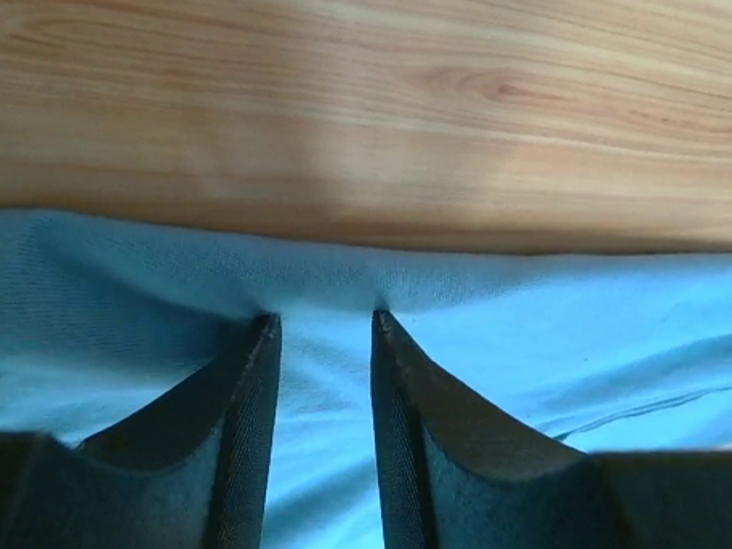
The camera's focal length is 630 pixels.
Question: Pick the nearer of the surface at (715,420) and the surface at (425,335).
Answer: the surface at (425,335)

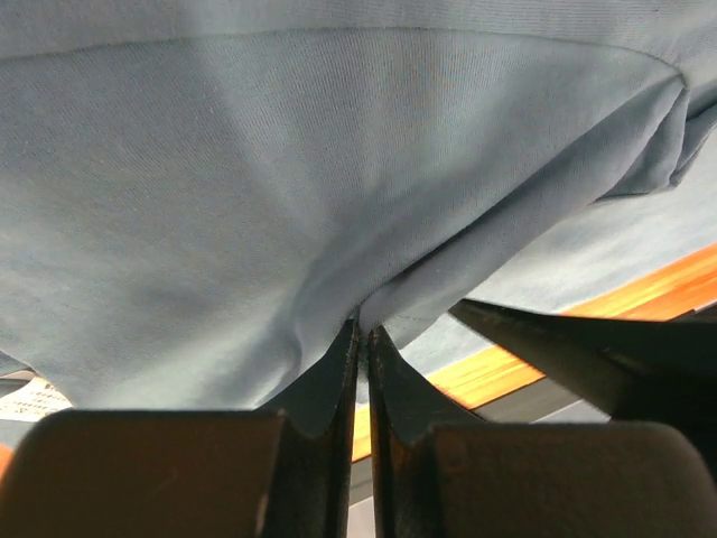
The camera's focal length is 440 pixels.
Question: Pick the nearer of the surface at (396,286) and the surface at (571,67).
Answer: the surface at (571,67)

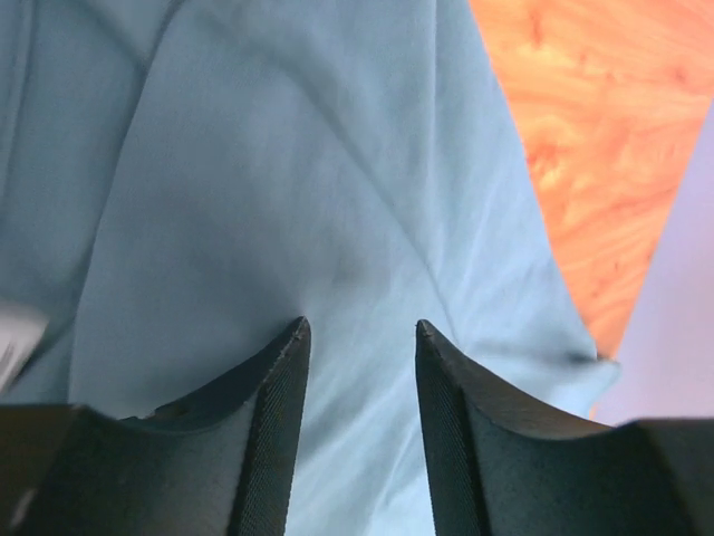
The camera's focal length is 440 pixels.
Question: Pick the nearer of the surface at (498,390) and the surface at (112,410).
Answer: the surface at (498,390)

